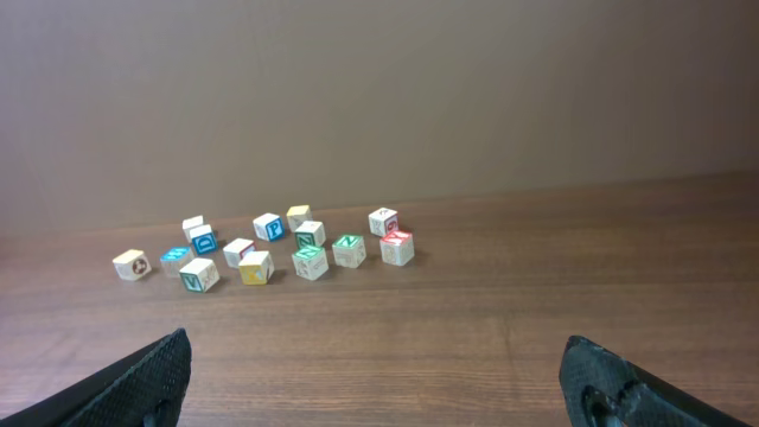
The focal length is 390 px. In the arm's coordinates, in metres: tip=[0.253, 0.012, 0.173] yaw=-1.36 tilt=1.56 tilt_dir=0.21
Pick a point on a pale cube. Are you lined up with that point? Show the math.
Pale cube: at (349, 249)
Going straight down, the gripper lands: below the image
Gap right in the image ≈ -0.055 m
Gap up in the image ≈ 0.333 m
Image right, in the arm's axes = (cos(yaw), sin(yaw)) = (cos(-1.36), sin(-1.36)) = (0.209, -0.978)
Image up, in the arm's axes = (-sin(yaw), cos(yaw)) = (0.978, 0.209)
Move = gap right × image right + gap up × image up = -0.055 × (0.209, -0.978) + 0.333 × (0.978, 0.209) = (0.314, 0.123) m
Goal = tip + move = (0.253, 0.012) + (0.314, 0.123) = (0.567, 0.135) m
Length of the move = √(0.314² + 0.123²) = 0.337 m
Lined up (within 0.02 m)? 0.337 ≥ 0.02, so no
